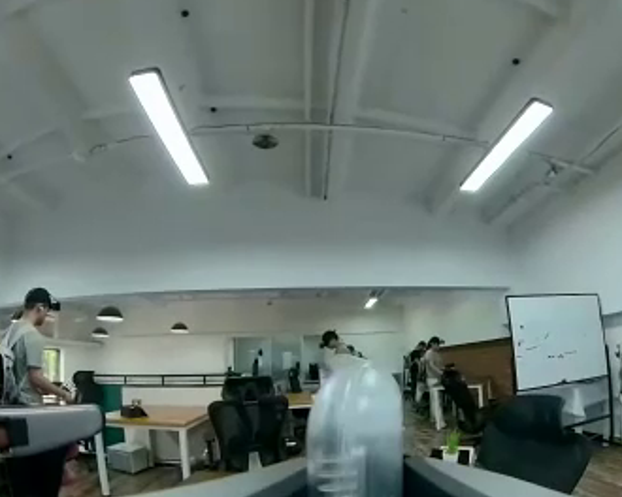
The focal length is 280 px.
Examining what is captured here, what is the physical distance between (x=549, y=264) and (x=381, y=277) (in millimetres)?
2213

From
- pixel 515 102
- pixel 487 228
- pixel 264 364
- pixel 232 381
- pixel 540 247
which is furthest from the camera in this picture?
pixel 264 364

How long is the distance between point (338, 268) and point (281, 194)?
1.265 m

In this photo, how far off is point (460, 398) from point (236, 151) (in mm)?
3742

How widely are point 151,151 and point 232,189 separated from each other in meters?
1.116

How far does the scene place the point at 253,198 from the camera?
3.948 metres

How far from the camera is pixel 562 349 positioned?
1.873 m

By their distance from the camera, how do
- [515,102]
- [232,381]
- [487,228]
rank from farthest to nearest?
[487,228], [515,102], [232,381]

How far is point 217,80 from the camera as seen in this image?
2533 mm

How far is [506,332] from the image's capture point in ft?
11.851

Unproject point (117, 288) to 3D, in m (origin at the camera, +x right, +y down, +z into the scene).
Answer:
(-2.537, 0.405, 3.532)

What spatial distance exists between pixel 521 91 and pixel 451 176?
1396 mm

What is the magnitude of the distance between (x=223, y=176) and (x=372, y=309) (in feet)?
12.492

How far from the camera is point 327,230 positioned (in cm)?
377.3

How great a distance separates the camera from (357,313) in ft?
18.906

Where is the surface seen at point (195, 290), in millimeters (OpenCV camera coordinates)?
(-1438, 475, 3510)

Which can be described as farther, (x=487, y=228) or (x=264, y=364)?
(x=264, y=364)

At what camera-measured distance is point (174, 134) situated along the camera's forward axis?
2120 mm

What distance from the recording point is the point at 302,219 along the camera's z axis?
383.5cm

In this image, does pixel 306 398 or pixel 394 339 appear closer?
pixel 306 398

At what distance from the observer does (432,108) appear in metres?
2.533

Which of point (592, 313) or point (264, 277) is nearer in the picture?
point (592, 313)

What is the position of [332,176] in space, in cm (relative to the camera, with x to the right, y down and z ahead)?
(24.7, -88.6, 355.4)
